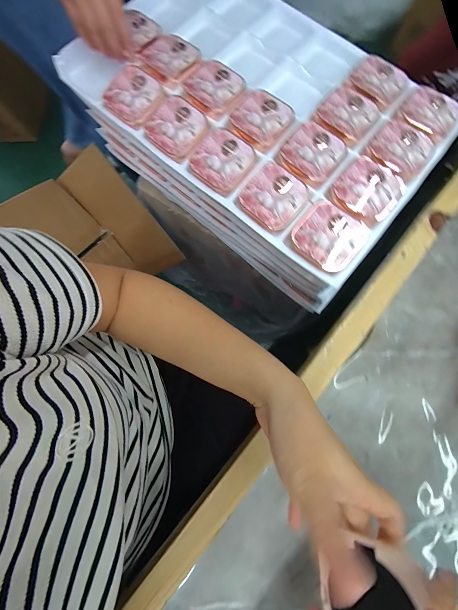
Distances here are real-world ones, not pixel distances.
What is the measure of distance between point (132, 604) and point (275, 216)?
42.6 cm

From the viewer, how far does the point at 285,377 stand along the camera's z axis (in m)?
0.221

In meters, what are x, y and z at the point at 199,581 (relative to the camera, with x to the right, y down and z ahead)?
(-0.030, 0.277, 0.304)

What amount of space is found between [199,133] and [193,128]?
11mm

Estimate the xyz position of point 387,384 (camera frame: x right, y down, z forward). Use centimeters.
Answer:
(18.9, 9.2, 33.4)

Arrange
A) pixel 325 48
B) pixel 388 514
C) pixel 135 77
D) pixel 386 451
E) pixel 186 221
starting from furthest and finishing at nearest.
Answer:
pixel 186 221 → pixel 325 48 → pixel 135 77 → pixel 386 451 → pixel 388 514

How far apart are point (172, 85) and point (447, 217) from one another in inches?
17.27

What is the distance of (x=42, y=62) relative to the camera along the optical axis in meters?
0.543

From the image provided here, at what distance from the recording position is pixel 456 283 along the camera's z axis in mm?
355

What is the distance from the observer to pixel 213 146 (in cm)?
34.9

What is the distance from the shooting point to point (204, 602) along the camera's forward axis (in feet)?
0.980

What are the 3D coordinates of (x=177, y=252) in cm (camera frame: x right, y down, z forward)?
(-14.1, -14.9, 71.7)

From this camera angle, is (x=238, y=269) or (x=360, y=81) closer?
(x=360, y=81)

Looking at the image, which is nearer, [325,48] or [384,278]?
[384,278]

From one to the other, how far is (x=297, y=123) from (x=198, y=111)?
14.3cm

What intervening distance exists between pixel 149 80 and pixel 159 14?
0.198m

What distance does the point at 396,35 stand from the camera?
1.162 metres

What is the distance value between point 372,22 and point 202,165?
5.499 feet

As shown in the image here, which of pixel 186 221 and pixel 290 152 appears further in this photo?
pixel 186 221

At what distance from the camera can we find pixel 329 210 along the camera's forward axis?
1.102 feet

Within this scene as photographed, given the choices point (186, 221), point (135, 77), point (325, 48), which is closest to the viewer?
point (135, 77)

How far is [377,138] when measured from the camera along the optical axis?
0.350 meters

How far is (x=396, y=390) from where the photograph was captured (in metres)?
0.334
